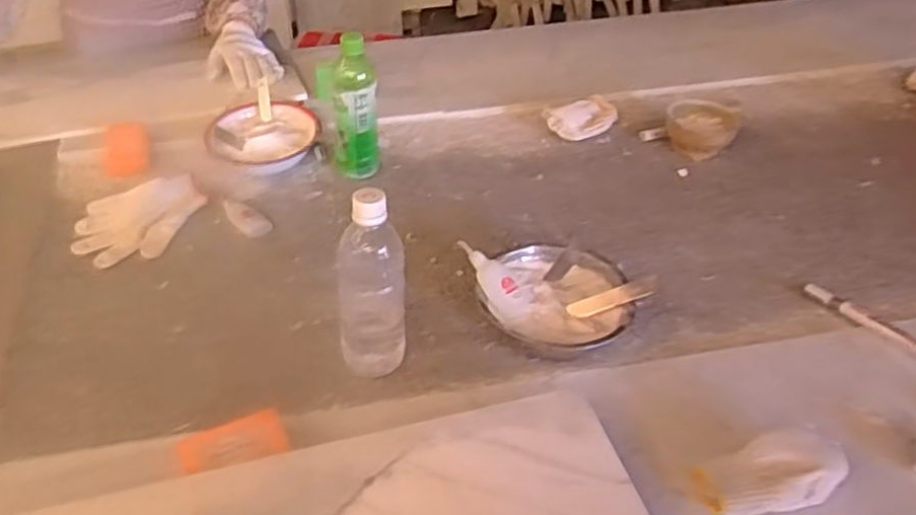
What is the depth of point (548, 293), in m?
0.746
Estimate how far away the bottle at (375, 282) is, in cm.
70.0
